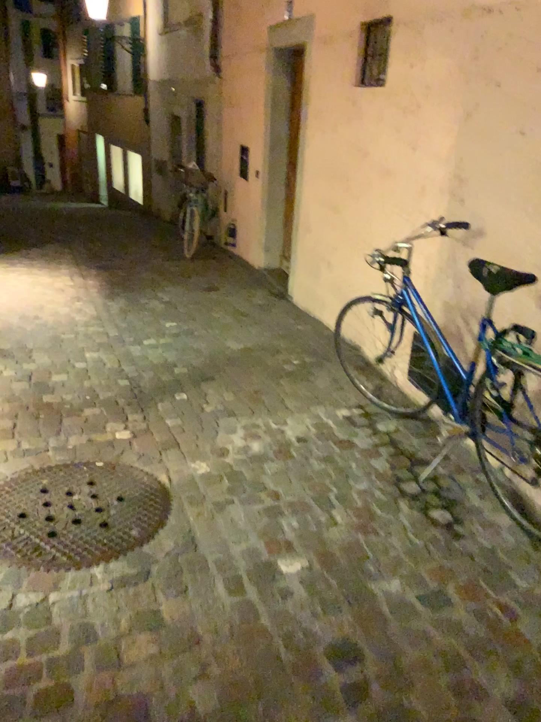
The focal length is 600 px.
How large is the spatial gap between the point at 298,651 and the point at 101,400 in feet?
6.25

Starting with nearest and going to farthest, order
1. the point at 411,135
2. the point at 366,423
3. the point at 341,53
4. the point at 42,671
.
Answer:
the point at 42,671, the point at 366,423, the point at 411,135, the point at 341,53

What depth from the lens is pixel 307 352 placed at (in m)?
4.02

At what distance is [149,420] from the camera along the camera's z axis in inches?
118

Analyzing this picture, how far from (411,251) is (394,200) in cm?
76

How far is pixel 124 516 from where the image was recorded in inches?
87.1

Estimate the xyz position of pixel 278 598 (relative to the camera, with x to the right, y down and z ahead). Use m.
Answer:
(0.03, 0.74, 1.82)

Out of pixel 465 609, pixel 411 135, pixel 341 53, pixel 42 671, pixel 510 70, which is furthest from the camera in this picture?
pixel 341 53

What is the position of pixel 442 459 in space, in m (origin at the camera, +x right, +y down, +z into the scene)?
(0.77, 0.48, 2.69)

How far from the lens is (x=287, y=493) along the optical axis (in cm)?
238

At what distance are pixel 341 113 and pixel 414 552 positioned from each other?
3.25 meters

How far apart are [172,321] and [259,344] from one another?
0.81 meters

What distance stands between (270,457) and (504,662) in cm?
129

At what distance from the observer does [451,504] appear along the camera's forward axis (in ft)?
7.71

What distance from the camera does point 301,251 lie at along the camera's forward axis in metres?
4.93

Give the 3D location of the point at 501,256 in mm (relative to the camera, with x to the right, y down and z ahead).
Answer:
(970, -403, 2508)

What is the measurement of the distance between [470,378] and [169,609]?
1558 millimetres

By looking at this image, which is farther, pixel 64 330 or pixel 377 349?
pixel 64 330

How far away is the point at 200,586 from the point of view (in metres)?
1.85

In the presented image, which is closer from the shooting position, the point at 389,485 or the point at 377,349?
the point at 389,485

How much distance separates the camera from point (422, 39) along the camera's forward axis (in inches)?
118

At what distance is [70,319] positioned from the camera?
14.8 feet

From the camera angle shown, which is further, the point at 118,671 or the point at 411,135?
the point at 411,135
